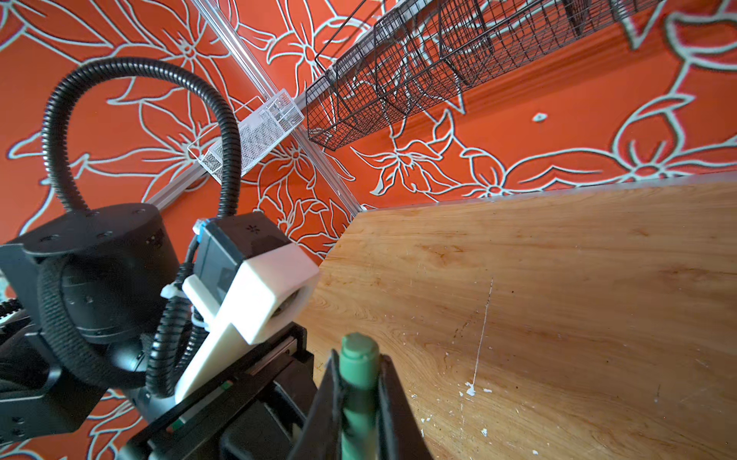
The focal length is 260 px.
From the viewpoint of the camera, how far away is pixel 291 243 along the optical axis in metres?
0.117

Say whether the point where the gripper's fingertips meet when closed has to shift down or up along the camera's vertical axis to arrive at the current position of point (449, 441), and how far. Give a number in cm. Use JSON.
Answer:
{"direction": "down", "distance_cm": 20.0}

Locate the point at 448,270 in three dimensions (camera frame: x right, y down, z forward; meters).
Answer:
(0.173, 0.087, 0.505)

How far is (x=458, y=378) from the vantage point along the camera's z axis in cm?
35.8

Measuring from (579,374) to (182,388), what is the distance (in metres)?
0.377

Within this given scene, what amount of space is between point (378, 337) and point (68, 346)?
0.428 meters

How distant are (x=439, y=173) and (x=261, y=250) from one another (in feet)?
1.996

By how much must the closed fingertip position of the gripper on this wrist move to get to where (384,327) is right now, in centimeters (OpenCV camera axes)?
(4.9, 13.9, 40.5)

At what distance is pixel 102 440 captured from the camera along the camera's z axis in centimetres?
55.0

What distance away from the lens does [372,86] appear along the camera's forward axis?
1.890 ft

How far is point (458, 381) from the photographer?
1.168 feet

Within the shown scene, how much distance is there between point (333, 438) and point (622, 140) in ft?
1.838

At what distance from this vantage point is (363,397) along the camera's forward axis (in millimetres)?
77

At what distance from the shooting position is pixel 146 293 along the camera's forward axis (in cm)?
14.7

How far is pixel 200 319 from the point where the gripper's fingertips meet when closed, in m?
0.085

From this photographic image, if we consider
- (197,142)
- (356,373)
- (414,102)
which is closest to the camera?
(356,373)

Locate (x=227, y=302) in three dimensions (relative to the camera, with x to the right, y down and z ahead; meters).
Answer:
(-0.052, 0.029, 0.101)

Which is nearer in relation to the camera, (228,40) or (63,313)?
(63,313)

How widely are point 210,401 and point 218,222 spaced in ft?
0.276

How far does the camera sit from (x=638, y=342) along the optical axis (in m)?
0.277

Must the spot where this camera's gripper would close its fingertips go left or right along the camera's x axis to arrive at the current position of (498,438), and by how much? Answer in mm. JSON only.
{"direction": "right", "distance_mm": 158}

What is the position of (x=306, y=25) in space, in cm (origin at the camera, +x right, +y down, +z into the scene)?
(-11.8, -41.2, 57.3)

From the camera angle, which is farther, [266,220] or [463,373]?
[463,373]

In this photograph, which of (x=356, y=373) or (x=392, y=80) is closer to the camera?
(x=356, y=373)

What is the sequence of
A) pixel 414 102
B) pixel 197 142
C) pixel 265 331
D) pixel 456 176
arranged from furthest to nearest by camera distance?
pixel 197 142 → pixel 456 176 → pixel 414 102 → pixel 265 331

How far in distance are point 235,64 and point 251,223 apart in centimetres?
82.9

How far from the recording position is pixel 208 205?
0.692 m
